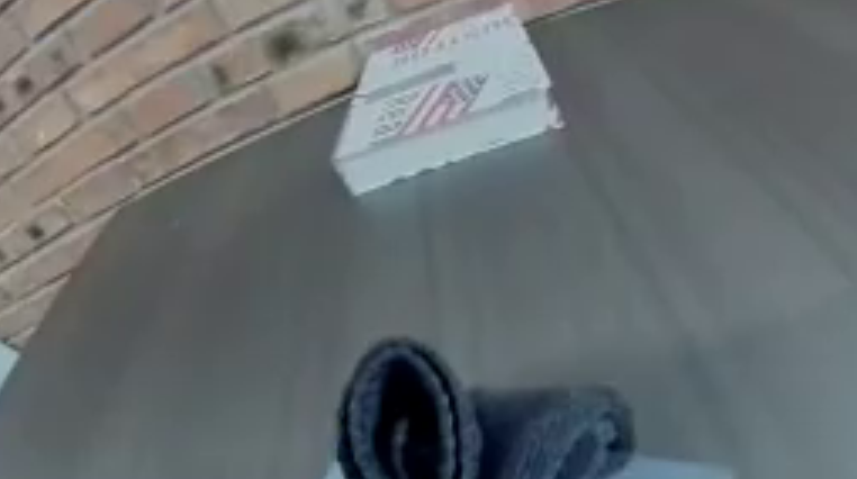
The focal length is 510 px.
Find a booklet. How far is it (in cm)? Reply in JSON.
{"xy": [447, 92], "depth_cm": 38.4}
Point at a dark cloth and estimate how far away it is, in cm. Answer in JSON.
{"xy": [470, 436], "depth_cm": 9.6}
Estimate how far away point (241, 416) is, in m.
0.26
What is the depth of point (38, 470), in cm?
29.0
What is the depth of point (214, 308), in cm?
35.0
